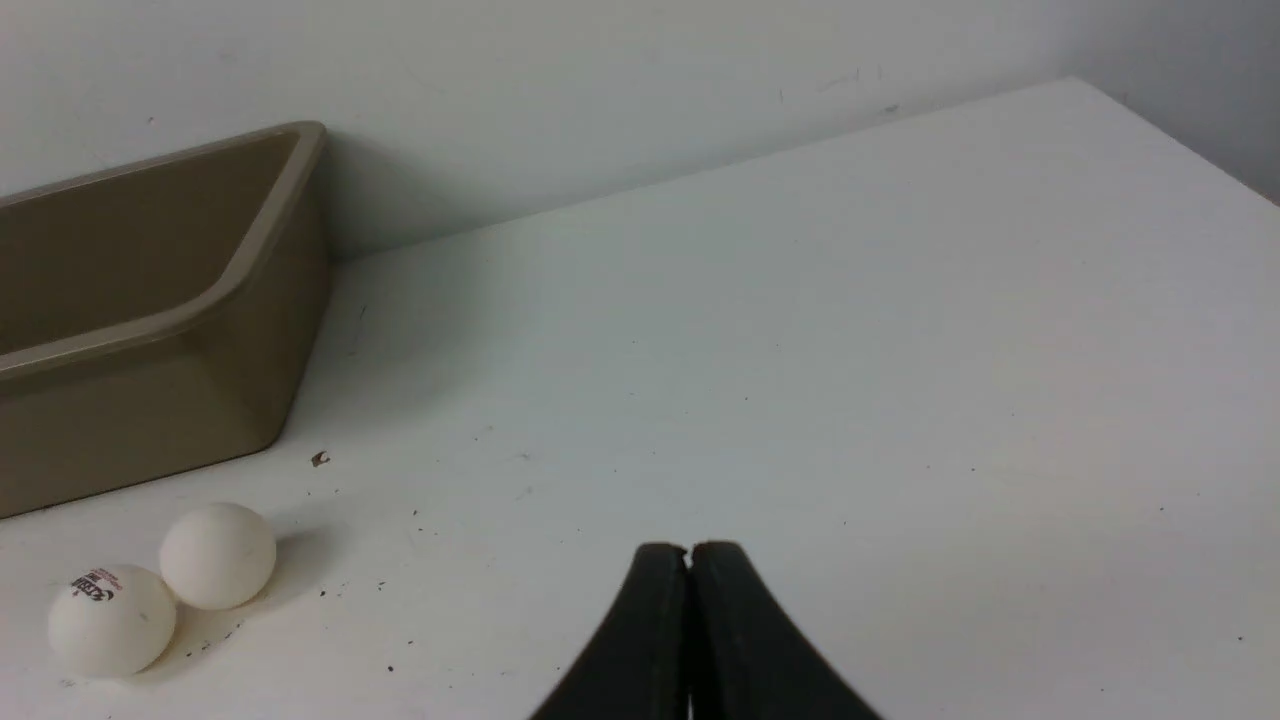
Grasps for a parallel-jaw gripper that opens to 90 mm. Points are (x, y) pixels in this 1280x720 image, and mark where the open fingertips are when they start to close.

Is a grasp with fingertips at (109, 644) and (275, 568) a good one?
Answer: No

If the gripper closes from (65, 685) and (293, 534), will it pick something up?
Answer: Yes

